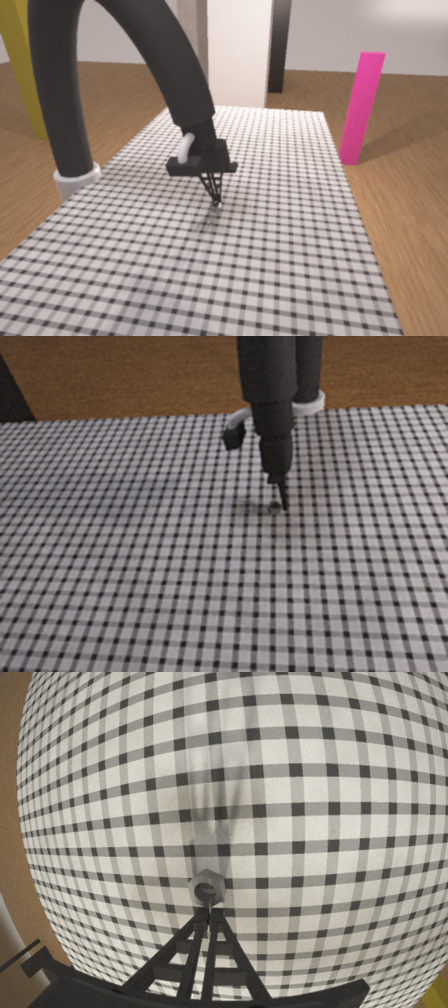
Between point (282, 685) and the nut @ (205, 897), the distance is 132 millimetres.
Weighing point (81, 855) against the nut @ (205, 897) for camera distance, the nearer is the nut @ (205, 897).
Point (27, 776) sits 136 millimetres from the camera.
